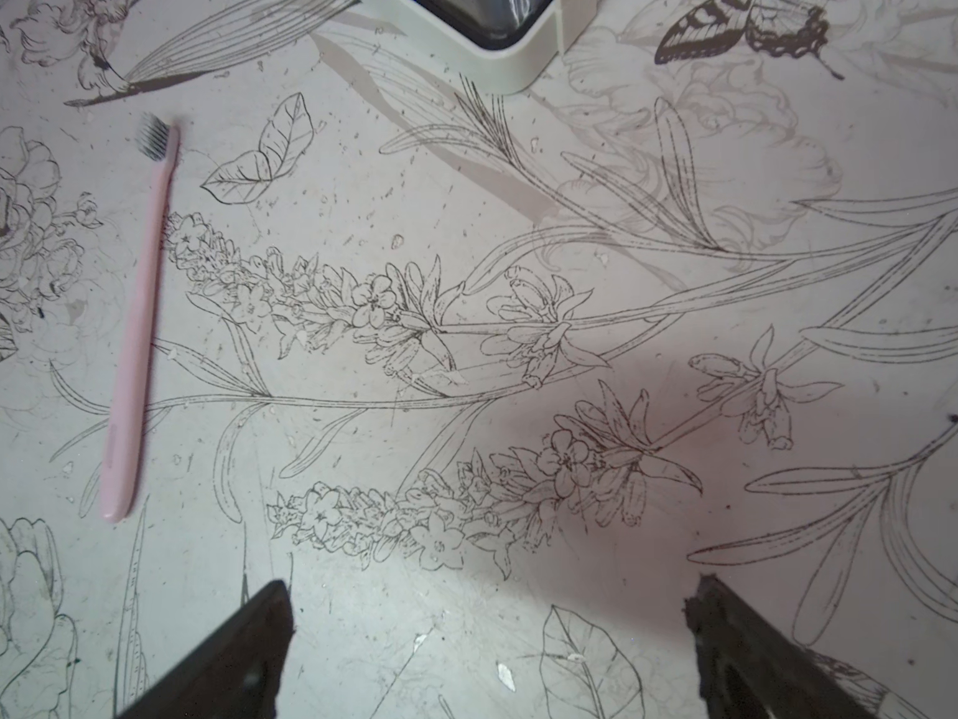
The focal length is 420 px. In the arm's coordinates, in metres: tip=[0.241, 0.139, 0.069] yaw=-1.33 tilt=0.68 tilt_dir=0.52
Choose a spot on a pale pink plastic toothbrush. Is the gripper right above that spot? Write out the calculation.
Pale pink plastic toothbrush: at (158, 136)
Where the gripper would land: (529, 548)
Gap right in the picture ~ -0.180 m
Gap up in the picture ~ 0.175 m
Picture right, in the arm's axes = (cos(yaw), sin(yaw)) = (cos(-1.33), sin(-1.33)) = (0.238, -0.971)
Picture up, in the arm's axes = (-sin(yaw), cos(yaw)) = (0.971, 0.238)
Move = gap right * picture right + gap up * picture up = -0.180 * (0.238, -0.971) + 0.175 * (0.971, 0.238) = (0.127, 0.216) m
Goal = tip + move = (0.241, 0.139) + (0.127, 0.216) = (0.368, 0.355) m
Length of the move = sqrt(0.127**2 + 0.216**2) = 0.251 m
Lined up (within 0.02 m)? 0.251 >= 0.02, so no
